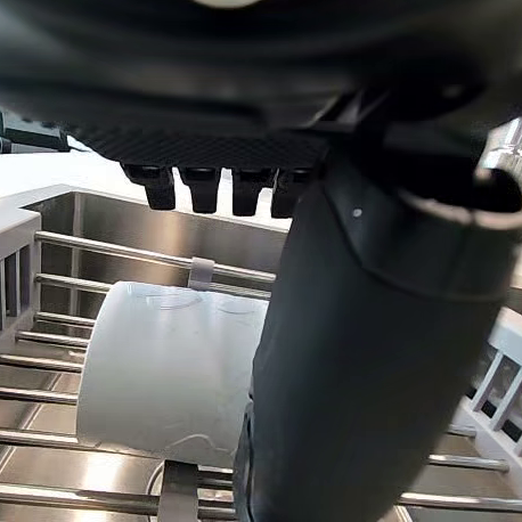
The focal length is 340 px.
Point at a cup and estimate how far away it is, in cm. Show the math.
Pixel: (171, 369)
Edges: (153, 453), (183, 289)
Span in the image = sqrt((183 - 153)**2 + (453 - 289)**2) = 167 px
Real span ~ 6.2 cm
Depth = focal length * real span / span in the image = 340 * 6.2 / 167 = 12.6 cm
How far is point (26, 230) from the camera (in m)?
0.220
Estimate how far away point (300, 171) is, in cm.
9.0
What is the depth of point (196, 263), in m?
0.235
